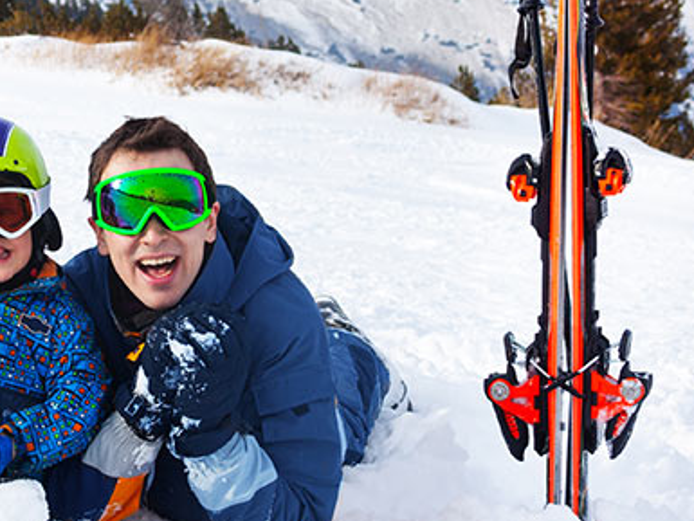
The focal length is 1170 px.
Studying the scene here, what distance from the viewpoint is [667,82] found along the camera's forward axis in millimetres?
33939

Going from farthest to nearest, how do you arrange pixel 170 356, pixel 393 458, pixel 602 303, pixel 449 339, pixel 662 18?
pixel 662 18 → pixel 602 303 → pixel 449 339 → pixel 393 458 → pixel 170 356

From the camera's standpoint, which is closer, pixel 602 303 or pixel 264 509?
pixel 264 509

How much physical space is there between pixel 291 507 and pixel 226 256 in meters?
0.59

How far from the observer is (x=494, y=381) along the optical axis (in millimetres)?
2996

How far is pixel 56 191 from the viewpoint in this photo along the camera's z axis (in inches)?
288

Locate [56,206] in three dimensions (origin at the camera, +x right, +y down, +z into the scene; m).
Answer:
(-1.78, -0.32, 7.00)

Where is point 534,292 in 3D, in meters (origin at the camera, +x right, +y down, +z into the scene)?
(0.91, 0.16, 6.27)

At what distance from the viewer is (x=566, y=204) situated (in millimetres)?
2930

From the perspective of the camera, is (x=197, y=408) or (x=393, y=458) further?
(x=393, y=458)

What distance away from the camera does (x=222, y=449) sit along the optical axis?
2.49m

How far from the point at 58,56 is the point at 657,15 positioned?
20.6 meters

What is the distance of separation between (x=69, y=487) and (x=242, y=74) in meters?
13.8

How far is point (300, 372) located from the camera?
8.97 feet

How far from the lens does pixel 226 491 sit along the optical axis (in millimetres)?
2521

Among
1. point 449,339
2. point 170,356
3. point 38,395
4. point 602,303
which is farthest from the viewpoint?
point 602,303

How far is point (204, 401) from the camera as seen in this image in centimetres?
242

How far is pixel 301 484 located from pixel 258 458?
0.67 ft

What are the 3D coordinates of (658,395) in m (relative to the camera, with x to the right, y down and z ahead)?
(1.07, 0.47, 4.51)

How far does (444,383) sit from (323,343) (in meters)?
1.75

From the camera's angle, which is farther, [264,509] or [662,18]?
[662,18]

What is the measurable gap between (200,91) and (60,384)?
12.9 m

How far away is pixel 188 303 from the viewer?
251cm
